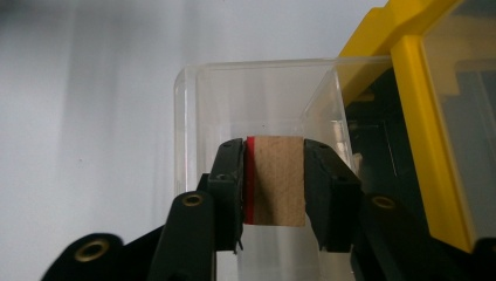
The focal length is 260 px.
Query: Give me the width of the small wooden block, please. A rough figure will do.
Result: It's about 18 millimeters across.
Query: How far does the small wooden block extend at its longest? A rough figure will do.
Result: around 28 millimeters
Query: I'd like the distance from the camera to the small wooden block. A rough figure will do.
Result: Maybe 81 millimeters.
